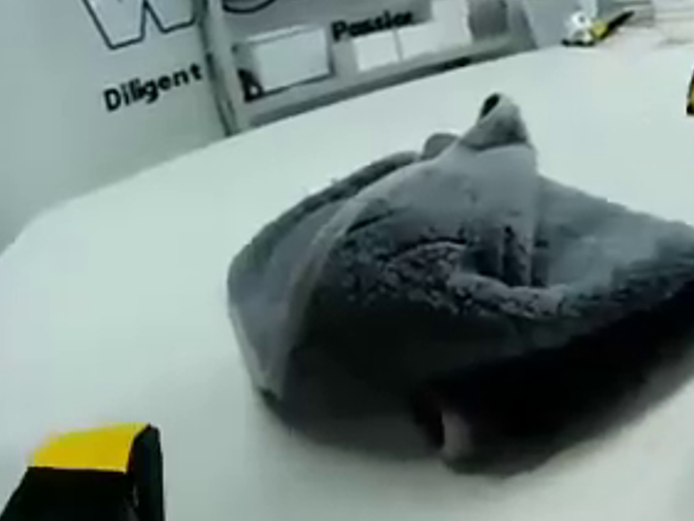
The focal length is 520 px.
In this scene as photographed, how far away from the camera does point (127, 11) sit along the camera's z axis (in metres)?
2.301

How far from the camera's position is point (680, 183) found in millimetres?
321

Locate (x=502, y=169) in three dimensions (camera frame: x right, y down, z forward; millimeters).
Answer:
(75, -44, 243)

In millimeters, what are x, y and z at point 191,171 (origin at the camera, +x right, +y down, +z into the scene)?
(-265, -141, 845)

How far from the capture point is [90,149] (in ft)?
7.932

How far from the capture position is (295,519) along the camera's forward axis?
0.175 meters

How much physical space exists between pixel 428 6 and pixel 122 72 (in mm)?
1667

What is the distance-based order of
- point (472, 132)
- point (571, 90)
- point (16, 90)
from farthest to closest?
point (16, 90) > point (571, 90) > point (472, 132)

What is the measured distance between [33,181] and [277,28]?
153.5 centimetres

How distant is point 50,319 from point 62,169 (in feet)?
7.691

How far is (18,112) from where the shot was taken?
85.57 inches

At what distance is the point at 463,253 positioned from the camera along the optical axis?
0.169 meters

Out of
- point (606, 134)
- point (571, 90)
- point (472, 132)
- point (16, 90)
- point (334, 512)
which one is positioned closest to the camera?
point (334, 512)

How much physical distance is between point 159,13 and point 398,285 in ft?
8.962

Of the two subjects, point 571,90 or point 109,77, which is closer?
point 571,90

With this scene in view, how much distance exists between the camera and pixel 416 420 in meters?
0.205

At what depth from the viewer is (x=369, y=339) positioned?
0.177 metres

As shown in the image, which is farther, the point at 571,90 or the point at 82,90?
the point at 82,90

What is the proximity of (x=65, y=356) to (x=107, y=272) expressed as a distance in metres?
0.156

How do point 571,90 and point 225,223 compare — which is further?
point 571,90

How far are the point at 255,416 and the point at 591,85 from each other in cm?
72.5

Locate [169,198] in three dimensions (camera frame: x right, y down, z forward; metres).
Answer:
(-0.253, -0.080, 0.705)

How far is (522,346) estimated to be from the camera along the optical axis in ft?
0.542
